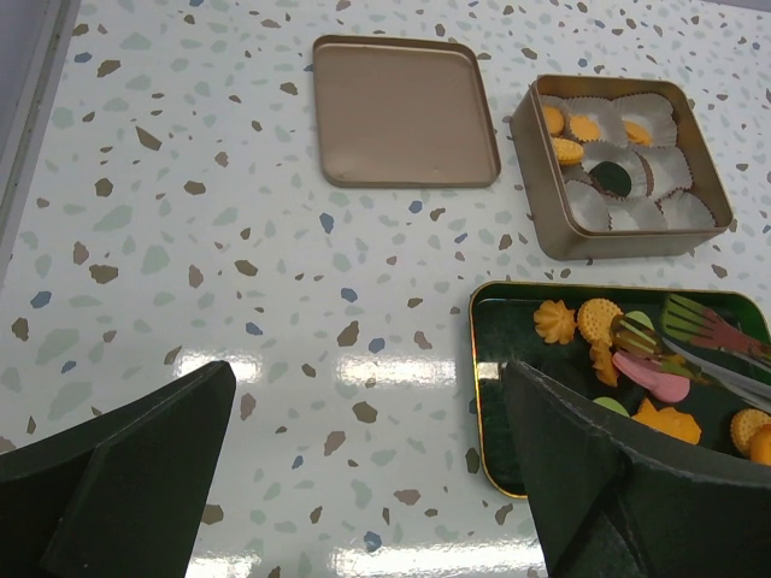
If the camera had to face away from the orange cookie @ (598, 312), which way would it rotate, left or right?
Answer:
Left
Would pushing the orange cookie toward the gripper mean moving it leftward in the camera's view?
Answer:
Yes
